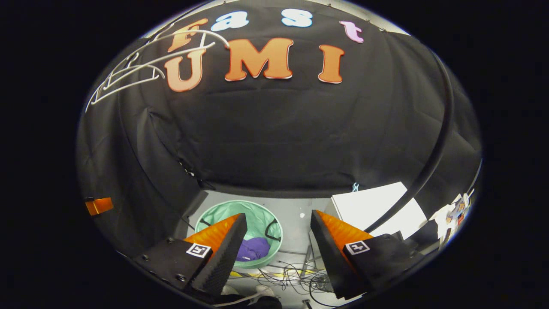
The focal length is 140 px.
At what distance from the camera does the crumpled purple garment located at (253,249) appear?
67.0cm
Give the 3D distance separating the round mint-green fabric laundry hamper located at (223,211) and the crumpled purple garment located at (253,249).
34.9cm
When you look at this picture and think about how far things are from the camera, which would you say is nearer, the round mint-green fabric laundry hamper located at (223,211) or the surface at (196,169)?
the round mint-green fabric laundry hamper located at (223,211)
depth check: the surface at (224,171) beyond the surface at (375,207)? Answer yes or no.
yes
depth of the surface at (225,152)
92.0cm
Verify: the surface at (270,141) has smaller depth from the camera than the surface at (248,192). Answer yes or no.
yes
